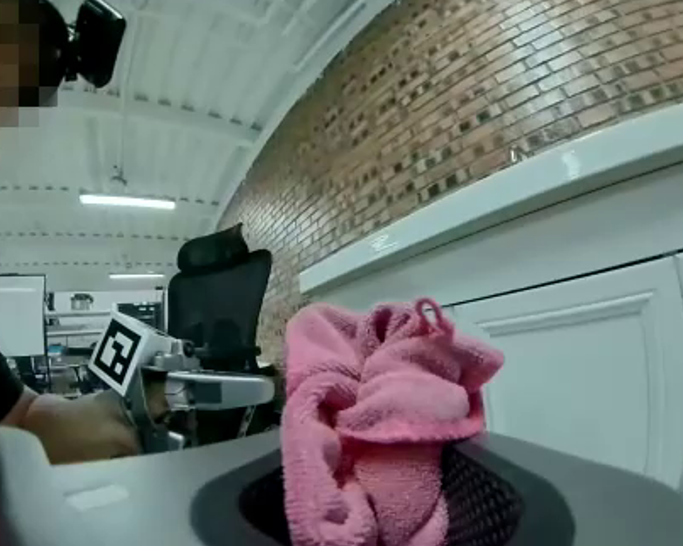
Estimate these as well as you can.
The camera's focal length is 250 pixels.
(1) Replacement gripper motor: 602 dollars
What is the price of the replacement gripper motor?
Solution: The replacement gripper motor costs 602 dollars.
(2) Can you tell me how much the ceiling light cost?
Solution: I can't tell what the light cost from a photo.
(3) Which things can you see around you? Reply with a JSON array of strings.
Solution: ["pink towel", "office chair", "brick wall", "white cabinet", "ceiling lights", "black and white square marker", "person's arm"]
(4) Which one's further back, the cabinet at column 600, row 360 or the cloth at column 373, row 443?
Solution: cabinet
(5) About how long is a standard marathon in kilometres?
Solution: About 42.2 kilometres
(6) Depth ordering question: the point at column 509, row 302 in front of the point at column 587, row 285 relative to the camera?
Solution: No
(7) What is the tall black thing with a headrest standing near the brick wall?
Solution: It is a black office chair.
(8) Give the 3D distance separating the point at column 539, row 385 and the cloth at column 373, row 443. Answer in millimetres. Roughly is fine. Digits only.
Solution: 309
